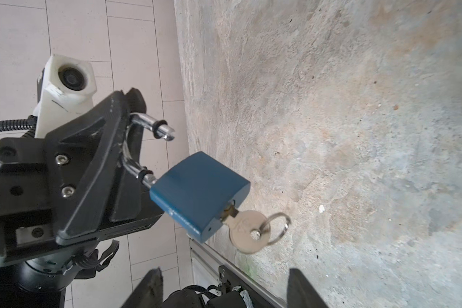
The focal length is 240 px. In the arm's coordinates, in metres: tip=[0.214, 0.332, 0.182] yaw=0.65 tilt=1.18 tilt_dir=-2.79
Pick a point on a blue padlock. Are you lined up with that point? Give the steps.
Blue padlock: pixel (200, 192)
Going straight down, the gripper lands at: (447, 206)
Gap right in the image ~ -0.024 m
Gap up in the image ~ 0.026 m
Image right, in the arm's axes = (cos(yaw), sin(yaw)) = (cos(0.65), sin(0.65)) = (0.796, 0.605)
Image up, in the arm's axes = (-sin(yaw), cos(yaw)) = (-0.605, 0.796)
Move = gap right * image right + gap up * image up = -0.024 * (0.796, 0.605) + 0.026 * (-0.605, 0.796) = (-0.035, 0.006) m
Target = tip + move = (0.214, 0.332) + (-0.035, 0.006) = (0.179, 0.338) m
Distance to move = sqrt((-0.035)**2 + 0.006**2) = 0.036 m
Lined up (within 0.02 m)? 0.036 >= 0.02, so no
